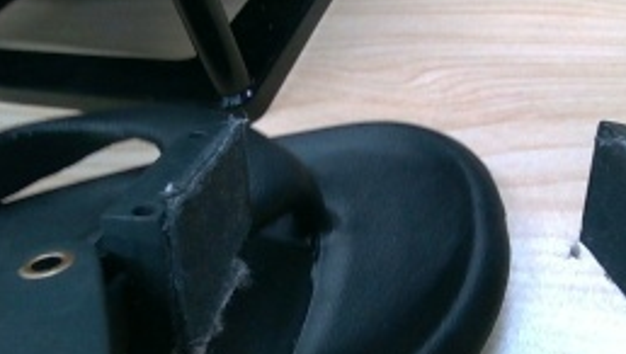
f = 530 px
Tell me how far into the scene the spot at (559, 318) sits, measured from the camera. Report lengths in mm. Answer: approx. 149 millimeters
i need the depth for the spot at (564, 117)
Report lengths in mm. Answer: approx. 195 millimeters
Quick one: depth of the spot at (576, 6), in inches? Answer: approx. 9 inches
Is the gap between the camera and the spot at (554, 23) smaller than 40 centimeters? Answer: yes
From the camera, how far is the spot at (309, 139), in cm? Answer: approx. 19 centimeters
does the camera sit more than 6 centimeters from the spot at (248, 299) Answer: yes
